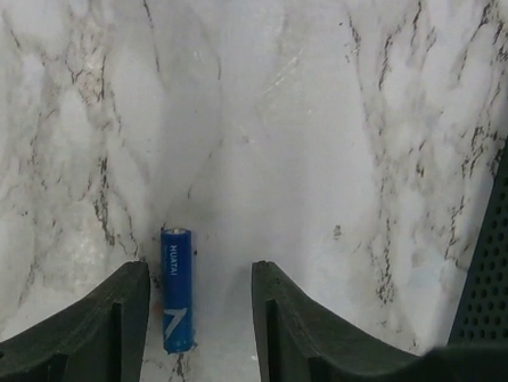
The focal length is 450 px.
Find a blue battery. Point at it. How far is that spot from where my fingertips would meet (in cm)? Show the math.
Where the fingertips would meet: pixel (200, 271), depth: about 14.9 cm
Blue battery: pixel (175, 241), depth: about 15.0 cm
Forward = object depth - fingertip depth = 15.0 - 14.9 = 0.1 cm
Right of the fingertips: about -0.8 cm
Down from the fingertips: about -1.0 cm
Distance = sqrt(forward^2 + right^2 + down^2) = sqrt(0.1^2 + (-0.8)^2 + (-1.0)^2) = 1.3 cm
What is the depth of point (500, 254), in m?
0.144
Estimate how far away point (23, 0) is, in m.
0.142
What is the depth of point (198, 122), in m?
0.150
